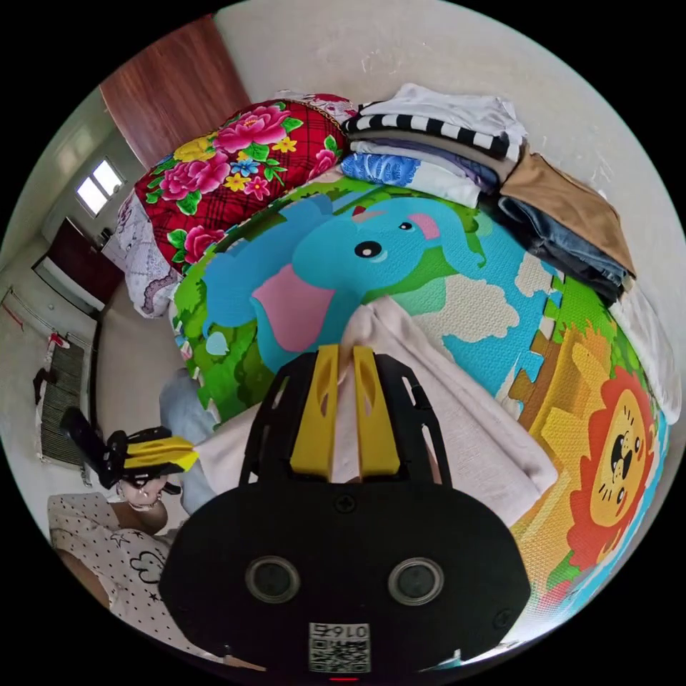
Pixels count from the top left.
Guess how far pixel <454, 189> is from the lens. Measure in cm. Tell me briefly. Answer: Pixel <454, 189> sits about 35.3 centimetres away.
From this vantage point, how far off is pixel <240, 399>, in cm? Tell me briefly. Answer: Somewhere near 29.7 centimetres.
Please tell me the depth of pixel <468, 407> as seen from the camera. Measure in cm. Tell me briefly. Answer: I'd say 20.9 centimetres.
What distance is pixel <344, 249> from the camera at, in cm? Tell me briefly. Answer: Roughly 38.2 centimetres from the viewpoint.
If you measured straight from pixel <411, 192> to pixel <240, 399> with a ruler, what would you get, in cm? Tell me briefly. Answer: Around 63.8 centimetres.
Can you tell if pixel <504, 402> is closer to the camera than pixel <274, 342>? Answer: yes
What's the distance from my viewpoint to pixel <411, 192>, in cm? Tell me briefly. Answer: The camera is 43.8 centimetres from pixel <411, 192>.
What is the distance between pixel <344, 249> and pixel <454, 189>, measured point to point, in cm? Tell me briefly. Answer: Straight line: 32.2 centimetres.
